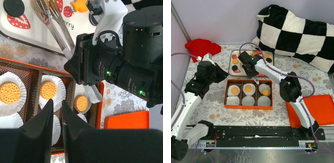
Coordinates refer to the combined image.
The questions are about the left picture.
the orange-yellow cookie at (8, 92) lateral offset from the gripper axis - 11.3 cm left.
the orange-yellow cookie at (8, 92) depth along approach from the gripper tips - 11.0 cm.
